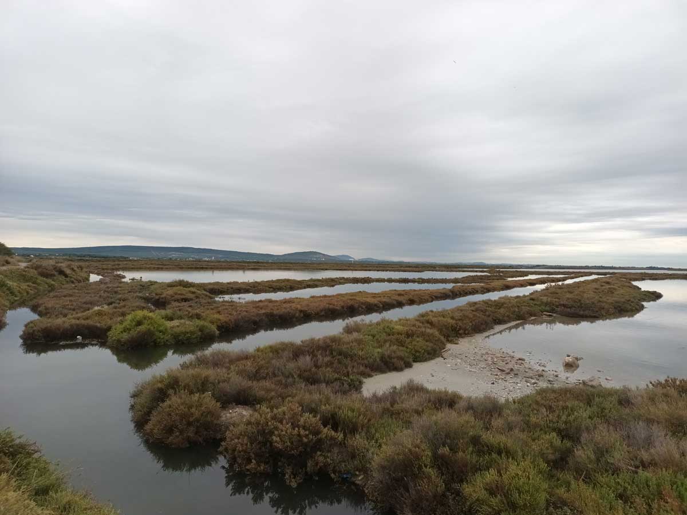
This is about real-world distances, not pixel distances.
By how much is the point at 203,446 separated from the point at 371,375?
5.80 metres

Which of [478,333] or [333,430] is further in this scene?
[478,333]

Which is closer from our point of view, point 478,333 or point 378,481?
point 378,481

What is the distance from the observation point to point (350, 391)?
9398 mm

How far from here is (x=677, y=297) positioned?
42438mm

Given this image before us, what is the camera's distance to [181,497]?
18.1 ft

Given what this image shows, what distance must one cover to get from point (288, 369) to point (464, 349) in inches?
350

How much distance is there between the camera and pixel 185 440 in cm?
684

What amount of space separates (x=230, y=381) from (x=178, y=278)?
1807 inches

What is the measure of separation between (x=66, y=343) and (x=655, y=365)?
24.1 metres

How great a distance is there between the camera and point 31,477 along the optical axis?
179 inches

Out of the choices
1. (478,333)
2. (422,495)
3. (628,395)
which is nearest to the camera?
(422,495)

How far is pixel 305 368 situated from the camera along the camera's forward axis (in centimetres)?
1038

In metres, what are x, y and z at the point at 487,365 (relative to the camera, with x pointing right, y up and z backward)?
(5.42, -4.09, -12.84)

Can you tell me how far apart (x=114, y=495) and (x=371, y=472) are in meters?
4.14

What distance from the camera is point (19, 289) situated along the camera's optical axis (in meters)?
28.1

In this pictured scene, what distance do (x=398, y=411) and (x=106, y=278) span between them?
1949 inches

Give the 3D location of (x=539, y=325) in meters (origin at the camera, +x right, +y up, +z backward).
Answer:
(12.86, -4.50, -22.44)

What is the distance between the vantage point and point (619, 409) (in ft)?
22.1

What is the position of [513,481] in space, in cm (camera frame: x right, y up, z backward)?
(212, -279, -425)

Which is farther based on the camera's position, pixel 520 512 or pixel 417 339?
pixel 417 339

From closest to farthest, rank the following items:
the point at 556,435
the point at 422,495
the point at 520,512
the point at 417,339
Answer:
1. the point at 520,512
2. the point at 422,495
3. the point at 556,435
4. the point at 417,339

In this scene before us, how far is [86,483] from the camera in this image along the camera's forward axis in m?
5.69
